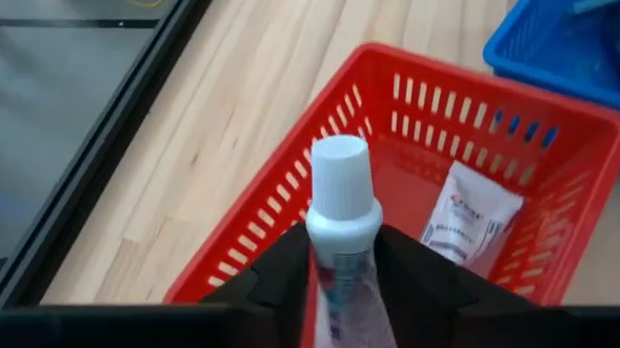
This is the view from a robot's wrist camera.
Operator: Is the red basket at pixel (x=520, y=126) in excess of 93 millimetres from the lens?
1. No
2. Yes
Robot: 2.
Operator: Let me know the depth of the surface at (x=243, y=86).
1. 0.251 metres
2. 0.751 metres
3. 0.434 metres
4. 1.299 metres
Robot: 1.
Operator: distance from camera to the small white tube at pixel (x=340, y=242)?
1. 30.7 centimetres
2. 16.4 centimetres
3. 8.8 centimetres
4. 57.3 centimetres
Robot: 3.
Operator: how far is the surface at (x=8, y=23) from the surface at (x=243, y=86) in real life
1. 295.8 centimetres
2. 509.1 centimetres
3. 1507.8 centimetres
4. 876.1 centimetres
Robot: 1.
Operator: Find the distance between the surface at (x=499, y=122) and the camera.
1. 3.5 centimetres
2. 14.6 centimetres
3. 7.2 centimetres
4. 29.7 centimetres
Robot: 2.
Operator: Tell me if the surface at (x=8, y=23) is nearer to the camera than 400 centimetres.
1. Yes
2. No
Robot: 1.
